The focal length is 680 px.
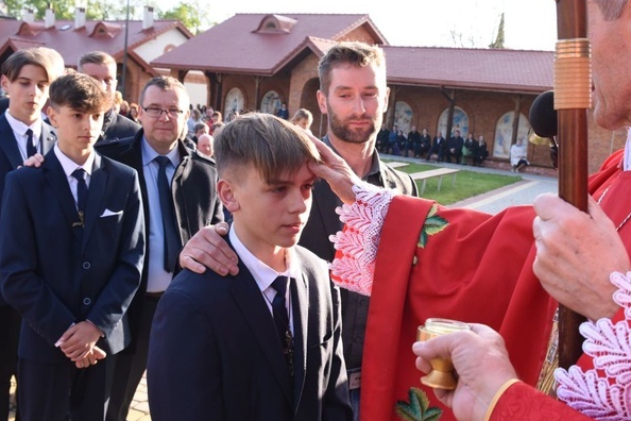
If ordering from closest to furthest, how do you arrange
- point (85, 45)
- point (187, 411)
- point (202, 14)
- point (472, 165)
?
1. point (187, 411)
2. point (472, 165)
3. point (85, 45)
4. point (202, 14)

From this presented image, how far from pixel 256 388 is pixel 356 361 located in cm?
88

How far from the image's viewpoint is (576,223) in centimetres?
131

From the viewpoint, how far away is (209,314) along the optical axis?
2049 millimetres

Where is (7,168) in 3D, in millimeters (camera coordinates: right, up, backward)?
(-1806, 247, -4086)

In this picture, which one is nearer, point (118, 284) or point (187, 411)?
point (187, 411)

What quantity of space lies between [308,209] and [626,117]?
1.05m

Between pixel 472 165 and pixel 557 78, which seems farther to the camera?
pixel 472 165

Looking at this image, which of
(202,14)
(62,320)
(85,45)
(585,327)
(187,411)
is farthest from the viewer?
(202,14)

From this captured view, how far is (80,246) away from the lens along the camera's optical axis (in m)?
3.53

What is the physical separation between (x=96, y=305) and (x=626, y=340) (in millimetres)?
2838

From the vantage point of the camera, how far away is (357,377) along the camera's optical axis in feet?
9.53

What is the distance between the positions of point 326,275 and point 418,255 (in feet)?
1.37

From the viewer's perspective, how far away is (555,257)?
4.36ft

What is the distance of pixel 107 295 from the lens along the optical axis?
3570 mm

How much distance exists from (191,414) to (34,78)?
10.2ft

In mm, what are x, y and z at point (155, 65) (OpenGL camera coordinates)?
(-7236, 6578, -31192)

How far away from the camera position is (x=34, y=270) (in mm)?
3411

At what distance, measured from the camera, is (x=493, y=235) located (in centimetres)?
203

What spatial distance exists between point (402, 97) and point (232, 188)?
28.4 metres

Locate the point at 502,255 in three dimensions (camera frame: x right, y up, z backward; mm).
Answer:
(549, -132, -1973)

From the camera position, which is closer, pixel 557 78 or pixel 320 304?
pixel 557 78

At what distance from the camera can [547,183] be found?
21.9 metres
